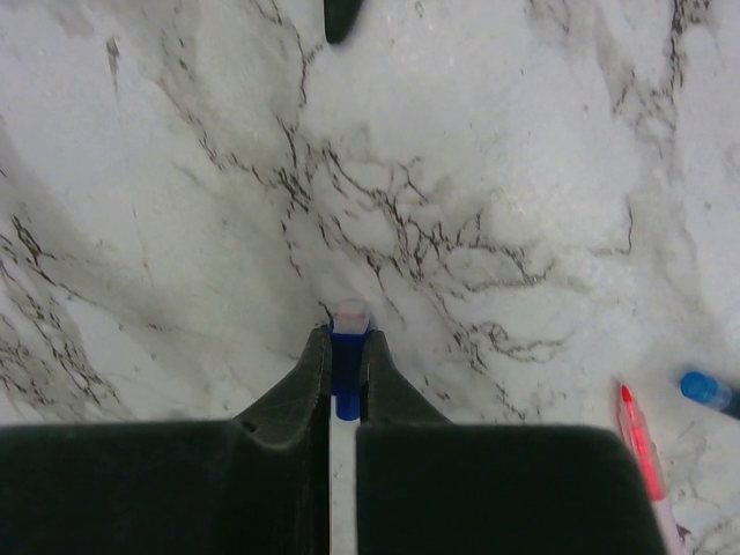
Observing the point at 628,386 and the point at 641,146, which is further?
the point at 628,386

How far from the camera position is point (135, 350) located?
0.525 feet

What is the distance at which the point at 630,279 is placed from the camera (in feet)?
0.462

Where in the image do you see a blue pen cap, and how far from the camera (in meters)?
[350,356], 0.136 meters

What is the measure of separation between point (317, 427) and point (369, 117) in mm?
88

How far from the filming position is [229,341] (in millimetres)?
156

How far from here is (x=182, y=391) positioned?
16.4 cm

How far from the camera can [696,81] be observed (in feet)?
0.400

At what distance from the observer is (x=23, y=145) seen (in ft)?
0.454

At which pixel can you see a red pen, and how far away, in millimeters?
(642, 453), 31 millimeters

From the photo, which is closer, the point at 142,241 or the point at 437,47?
the point at 437,47

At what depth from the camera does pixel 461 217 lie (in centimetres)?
13.8

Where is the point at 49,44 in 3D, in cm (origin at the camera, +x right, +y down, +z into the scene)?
(-9.3, -6.8, 12.8)

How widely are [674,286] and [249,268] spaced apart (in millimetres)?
135

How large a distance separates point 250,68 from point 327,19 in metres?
0.027

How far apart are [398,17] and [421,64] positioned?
0.013m

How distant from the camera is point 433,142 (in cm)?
13.1

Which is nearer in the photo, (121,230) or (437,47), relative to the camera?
(437,47)

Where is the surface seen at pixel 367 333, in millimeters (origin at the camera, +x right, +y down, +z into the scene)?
(-2, 16, 139)
